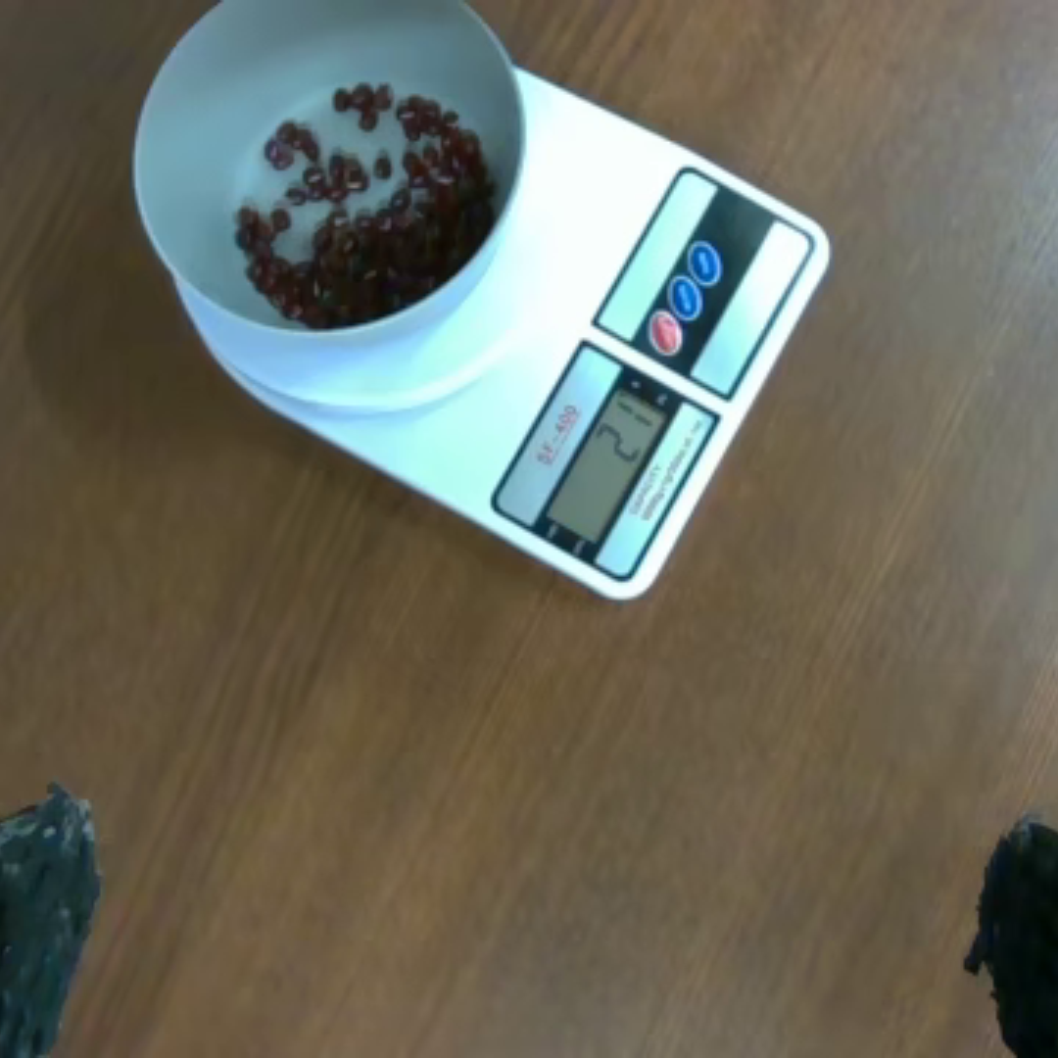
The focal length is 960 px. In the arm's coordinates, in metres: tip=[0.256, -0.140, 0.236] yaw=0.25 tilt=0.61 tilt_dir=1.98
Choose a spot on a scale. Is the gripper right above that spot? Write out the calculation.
Scale: pixel (548, 409)
Going straight down, the gripper lands at: (627, 731)
Error right in the image ≈ -0.025 m
Error up in the image ≈ 0.111 m
Image right, in the arm's axes = (cos(yaw), sin(yaw)) = (cos(0.25), sin(0.25)) = (0.969, 0.247)
Image up, in the arm's axes = (-sin(yaw), cos(yaw)) = (-0.247, 0.969)
Move = error right · image right + error up · image up = -0.025 · (0.969, 0.247) + 0.111 · (-0.247, 0.969) = (-0.052, 0.101) m
New position = tip + move = (0.256, -0.140) + (-0.052, 0.101) = (0.204, -0.039) m
Distance to move = √((-0.052)² + 0.101²) = 0.114 m
Lined up (within 0.02 m)? 0.114 ≥ 0.02, so no
